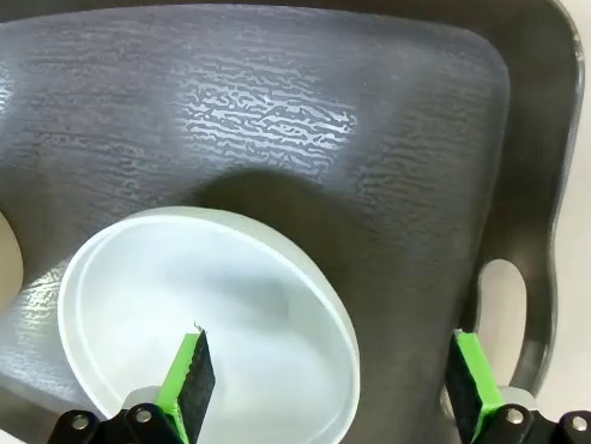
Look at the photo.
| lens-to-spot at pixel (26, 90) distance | 6.8 in |
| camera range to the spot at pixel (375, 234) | 6.7 in |
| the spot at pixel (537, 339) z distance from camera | 5.5 in |
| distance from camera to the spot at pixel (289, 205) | 6.7 in |
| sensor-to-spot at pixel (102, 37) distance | 6.2 in |
